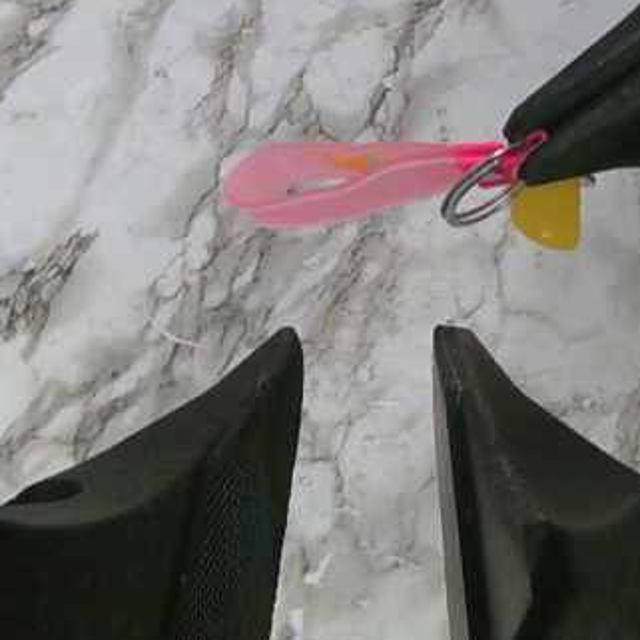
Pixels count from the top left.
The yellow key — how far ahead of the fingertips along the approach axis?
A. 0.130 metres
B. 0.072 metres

B.

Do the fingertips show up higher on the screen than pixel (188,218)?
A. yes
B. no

B.

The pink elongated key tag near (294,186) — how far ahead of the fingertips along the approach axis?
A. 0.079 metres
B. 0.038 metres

A.

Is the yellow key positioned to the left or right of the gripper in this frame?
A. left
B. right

B.

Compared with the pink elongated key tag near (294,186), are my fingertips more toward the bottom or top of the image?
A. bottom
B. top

A.

